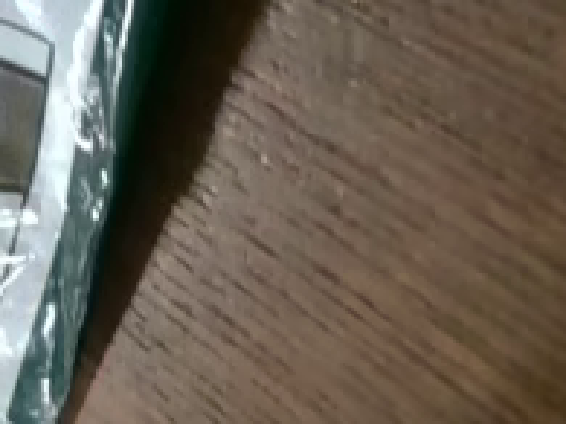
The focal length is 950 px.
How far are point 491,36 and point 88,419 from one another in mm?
67

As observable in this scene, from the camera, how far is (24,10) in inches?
3.25

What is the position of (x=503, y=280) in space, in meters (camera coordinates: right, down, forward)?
(0.017, 0.006, 0.076)

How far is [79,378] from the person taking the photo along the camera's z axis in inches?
4.37

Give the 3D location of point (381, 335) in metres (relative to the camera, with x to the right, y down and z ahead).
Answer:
(0.008, 0.011, 0.084)

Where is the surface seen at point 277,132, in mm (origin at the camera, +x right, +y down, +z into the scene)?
(-1, -7, 86)

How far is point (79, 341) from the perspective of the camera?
0.105m

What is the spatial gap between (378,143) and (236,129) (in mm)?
15

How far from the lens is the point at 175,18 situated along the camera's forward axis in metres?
0.089

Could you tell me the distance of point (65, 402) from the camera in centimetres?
11.4

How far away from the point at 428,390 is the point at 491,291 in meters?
0.011

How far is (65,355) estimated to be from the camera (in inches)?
4.07

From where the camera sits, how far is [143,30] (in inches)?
3.25

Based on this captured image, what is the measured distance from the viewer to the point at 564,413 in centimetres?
7.6

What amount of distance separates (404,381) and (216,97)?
1.21 inches

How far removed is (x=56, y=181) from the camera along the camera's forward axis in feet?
0.298

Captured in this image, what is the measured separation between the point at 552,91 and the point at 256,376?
0.130 ft
